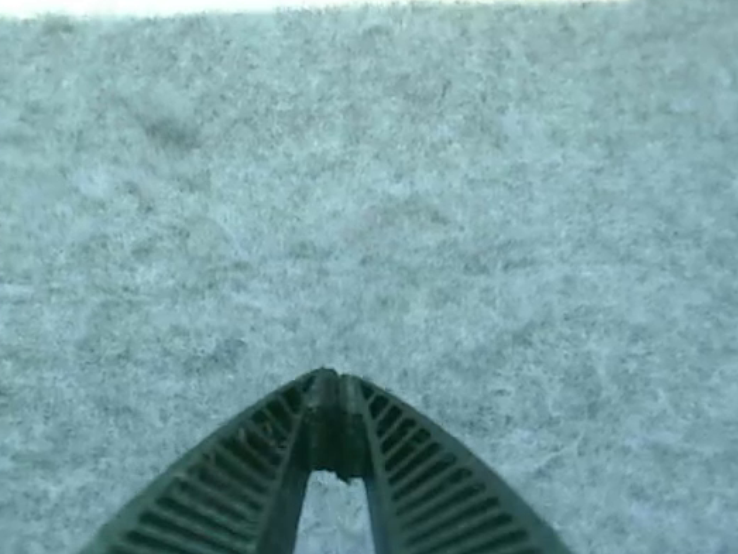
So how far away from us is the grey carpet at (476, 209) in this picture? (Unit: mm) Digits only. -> 180
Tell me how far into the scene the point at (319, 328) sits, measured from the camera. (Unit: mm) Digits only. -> 168
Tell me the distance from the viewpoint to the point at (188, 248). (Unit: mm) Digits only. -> 177
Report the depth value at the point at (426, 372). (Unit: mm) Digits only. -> 164
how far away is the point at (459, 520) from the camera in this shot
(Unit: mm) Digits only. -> 88
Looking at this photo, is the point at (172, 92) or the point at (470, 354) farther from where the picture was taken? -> point at (172, 92)
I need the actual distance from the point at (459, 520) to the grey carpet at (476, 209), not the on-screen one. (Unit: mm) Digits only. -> 107
